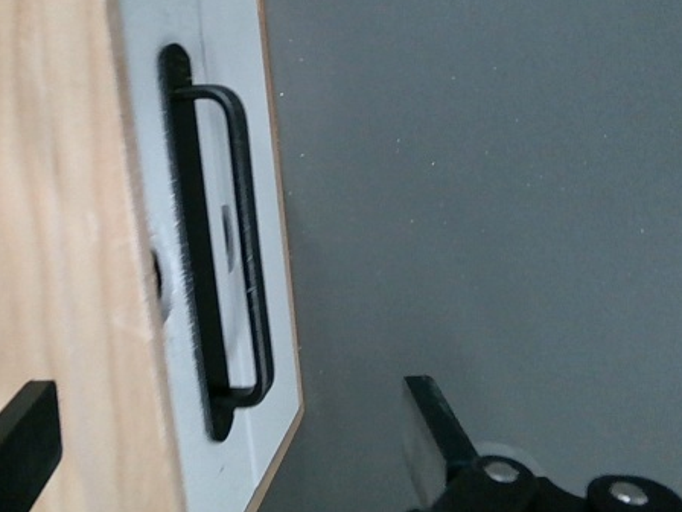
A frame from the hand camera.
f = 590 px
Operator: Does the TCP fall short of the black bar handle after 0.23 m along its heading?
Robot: No
